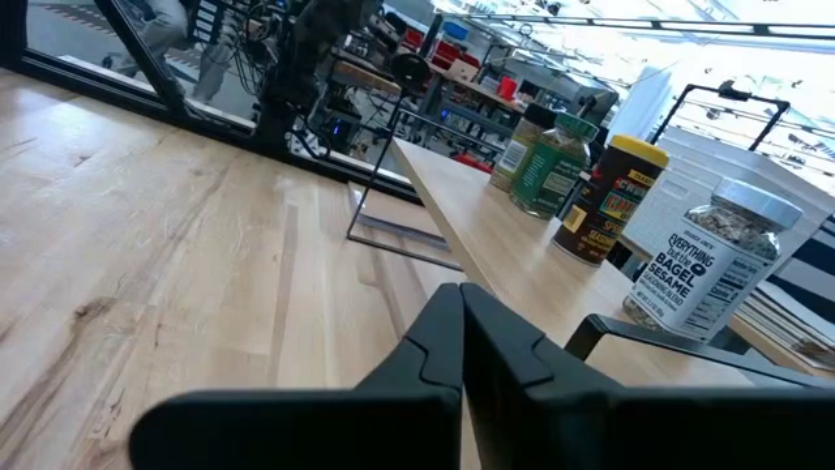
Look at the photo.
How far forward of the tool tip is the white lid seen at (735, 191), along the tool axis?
0.149 meters
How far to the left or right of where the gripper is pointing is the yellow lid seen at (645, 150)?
right: 0.178 meters
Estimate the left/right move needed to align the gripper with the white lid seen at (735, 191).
right: 0.181 meters
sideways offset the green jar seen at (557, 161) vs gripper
right: 0.134 meters
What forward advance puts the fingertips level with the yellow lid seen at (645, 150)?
0.253 meters
